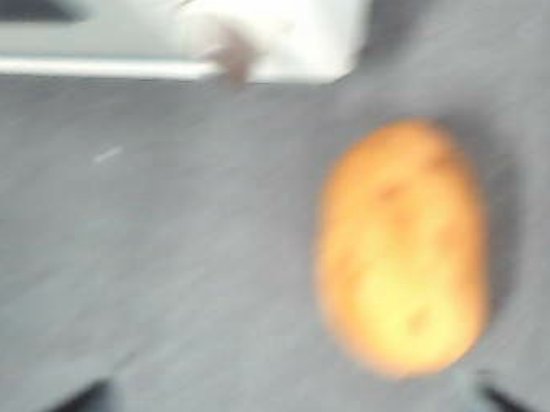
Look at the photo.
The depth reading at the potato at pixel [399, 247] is 10.2 inches.
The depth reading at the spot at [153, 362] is 13.1 inches.
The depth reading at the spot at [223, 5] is 10.1 inches.
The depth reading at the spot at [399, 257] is 10.1 inches.
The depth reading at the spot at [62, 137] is 15.0 inches.
